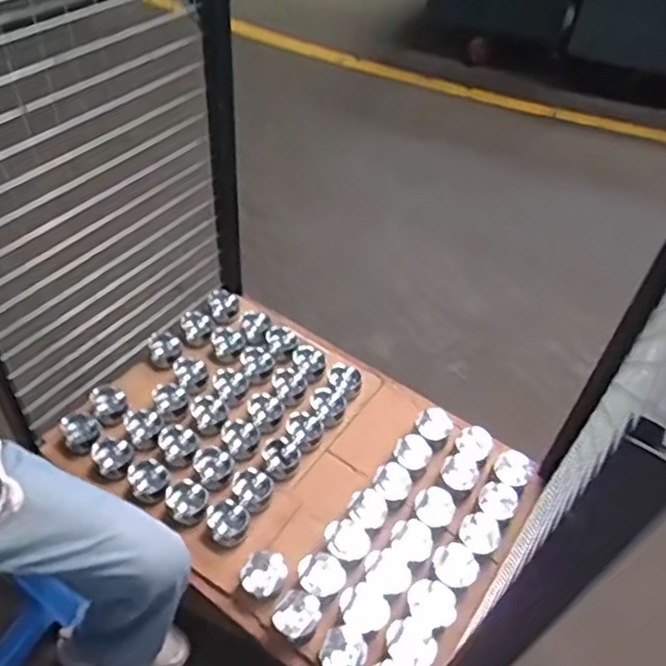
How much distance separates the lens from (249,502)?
1.350 metres

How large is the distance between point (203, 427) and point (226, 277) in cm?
46.9

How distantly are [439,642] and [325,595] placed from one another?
0.220m

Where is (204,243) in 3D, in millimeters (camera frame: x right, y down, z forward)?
(-335, -232, 1657)

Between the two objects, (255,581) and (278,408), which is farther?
(278,408)

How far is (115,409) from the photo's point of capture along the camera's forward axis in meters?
1.468

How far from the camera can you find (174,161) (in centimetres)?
142.7

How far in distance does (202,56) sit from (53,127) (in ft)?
1.178

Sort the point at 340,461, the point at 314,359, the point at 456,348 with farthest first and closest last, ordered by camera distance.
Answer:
the point at 456,348, the point at 314,359, the point at 340,461

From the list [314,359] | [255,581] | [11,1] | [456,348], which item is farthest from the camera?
[456,348]

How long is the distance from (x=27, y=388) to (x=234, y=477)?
46.4 centimetres

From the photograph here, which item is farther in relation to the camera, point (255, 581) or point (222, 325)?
point (222, 325)

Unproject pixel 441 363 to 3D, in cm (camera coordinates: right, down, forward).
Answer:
(33.6, 9.5, 199.2)

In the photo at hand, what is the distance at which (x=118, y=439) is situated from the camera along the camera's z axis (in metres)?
1.415

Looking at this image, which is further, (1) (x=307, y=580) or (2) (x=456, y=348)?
(2) (x=456, y=348)

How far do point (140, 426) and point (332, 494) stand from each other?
0.457 metres

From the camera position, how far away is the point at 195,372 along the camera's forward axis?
5.144 feet

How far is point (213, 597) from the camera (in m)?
1.250

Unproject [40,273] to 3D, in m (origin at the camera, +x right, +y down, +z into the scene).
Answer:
(-0.580, -0.119, 1.264)

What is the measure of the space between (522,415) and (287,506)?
27.87 inches

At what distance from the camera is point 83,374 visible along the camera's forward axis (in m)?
1.448

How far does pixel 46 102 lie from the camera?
3.486ft

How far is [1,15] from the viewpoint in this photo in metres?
0.931
